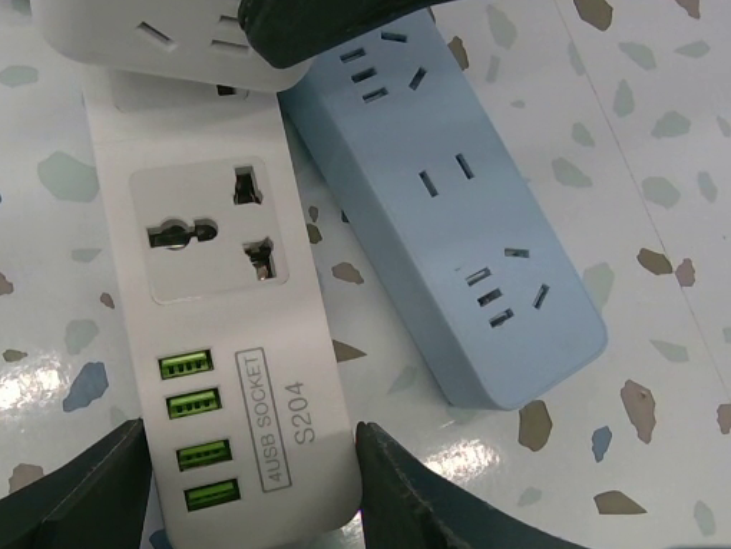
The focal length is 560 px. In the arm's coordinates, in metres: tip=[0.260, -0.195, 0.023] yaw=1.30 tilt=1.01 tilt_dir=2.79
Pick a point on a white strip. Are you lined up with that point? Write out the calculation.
White strip: at (204, 265)
Going straight down, the gripper lands at: (253, 433)
Offset right in the image ≈ -0.014 m
Offset up in the image ≈ 0.041 m
Image right, in the arm's axes = (cos(yaw), sin(yaw)) = (cos(1.30), sin(1.30)) = (0.267, 0.964)
Image up, in the arm's axes = (-sin(yaw), cos(yaw)) = (-0.964, 0.267)
Move = offset right · image right + offset up · image up = -0.014 · (0.267, 0.964) + 0.041 · (-0.964, 0.267) = (-0.043, -0.003) m
New position = tip + move = (0.260, -0.195) + (-0.043, -0.003) = (0.217, -0.198) m
Distance to move = √((-0.043)² + (-0.003)²) = 0.043 m
Lined up (within 0.02 m)? 0.043 ≥ 0.02, so no
